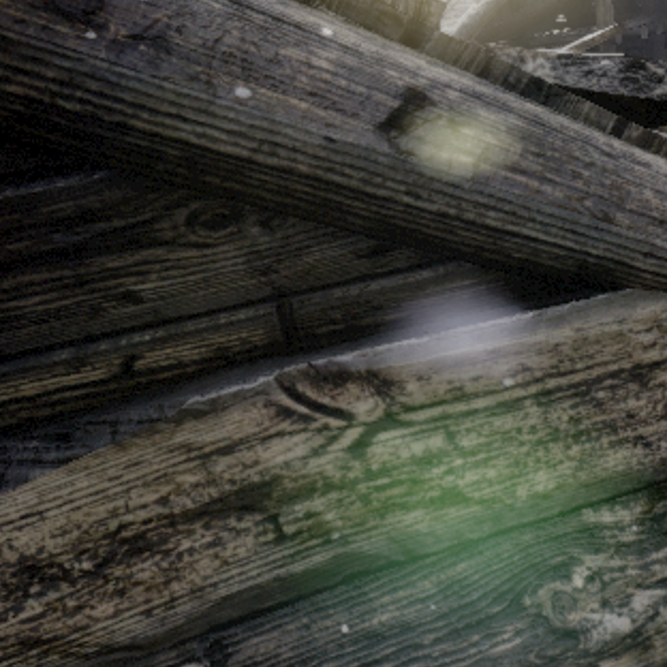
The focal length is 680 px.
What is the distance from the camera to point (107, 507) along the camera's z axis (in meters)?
1.30

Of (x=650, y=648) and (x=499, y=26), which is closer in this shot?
(x=650, y=648)

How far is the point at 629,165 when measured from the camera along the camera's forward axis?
1.21 meters

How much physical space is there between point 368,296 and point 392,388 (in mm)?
174

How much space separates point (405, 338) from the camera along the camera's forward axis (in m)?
1.27

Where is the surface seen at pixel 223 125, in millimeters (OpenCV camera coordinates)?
(-159, -310, 1020)

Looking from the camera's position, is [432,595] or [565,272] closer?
[565,272]

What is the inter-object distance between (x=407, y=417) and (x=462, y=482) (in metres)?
0.17

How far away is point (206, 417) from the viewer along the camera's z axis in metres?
1.27

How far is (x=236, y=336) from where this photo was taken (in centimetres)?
129

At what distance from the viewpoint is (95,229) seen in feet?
3.84

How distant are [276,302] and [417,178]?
0.35 metres

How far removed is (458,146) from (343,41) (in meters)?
0.25

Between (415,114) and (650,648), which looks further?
(650,648)

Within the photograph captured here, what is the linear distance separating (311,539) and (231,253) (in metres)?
0.54

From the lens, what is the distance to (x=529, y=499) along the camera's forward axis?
4.47 ft

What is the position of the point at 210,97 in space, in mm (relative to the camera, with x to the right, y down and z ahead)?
(-175, -345, 999)

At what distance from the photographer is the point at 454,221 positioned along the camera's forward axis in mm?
1143

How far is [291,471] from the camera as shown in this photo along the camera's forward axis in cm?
131

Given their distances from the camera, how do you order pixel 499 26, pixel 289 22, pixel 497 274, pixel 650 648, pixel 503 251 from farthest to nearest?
pixel 499 26, pixel 650 648, pixel 497 274, pixel 503 251, pixel 289 22

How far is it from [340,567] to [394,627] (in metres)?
0.15

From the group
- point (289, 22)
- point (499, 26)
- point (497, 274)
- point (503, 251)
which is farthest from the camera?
point (499, 26)

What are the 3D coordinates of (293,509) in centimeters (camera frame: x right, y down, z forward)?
(-6, 31, 132)
